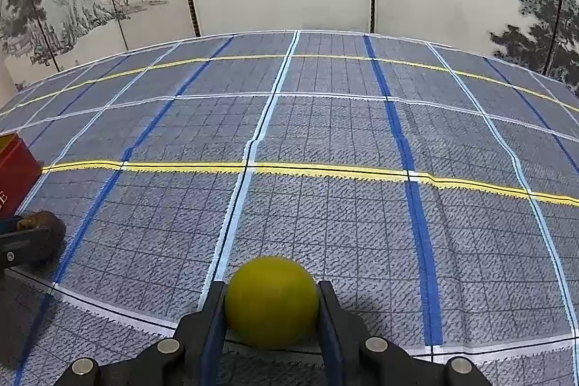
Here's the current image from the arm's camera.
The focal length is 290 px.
Planning a pinch grasp: is the yellow-green fruit narrower than the 0.02 m finger gap?
A) Yes
B) No
B
